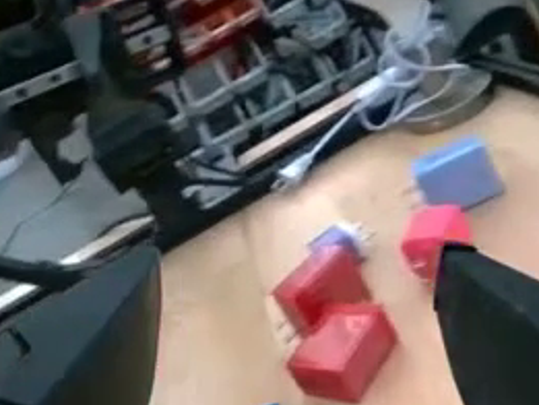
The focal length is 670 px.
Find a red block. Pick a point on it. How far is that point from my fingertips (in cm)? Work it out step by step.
Where the fingertips would meet: at (296, 275), depth ~ 10.9 cm
Red block: at (337, 360), depth ~ 38.7 cm
Forward = object depth - fingertip depth = 38.7 - 10.9 = 27.8 cm
Right of the fingertips ~ 5.1 cm
Down from the fingertips ~ 9.7 cm
Total distance = sqrt(forward**2 + right**2 + down**2) = sqrt(27.8**2 + 5.1**2 + 9.7**2) = 29.9 cm
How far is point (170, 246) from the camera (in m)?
0.76
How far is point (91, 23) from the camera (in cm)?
38.3
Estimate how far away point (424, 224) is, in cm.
45.3
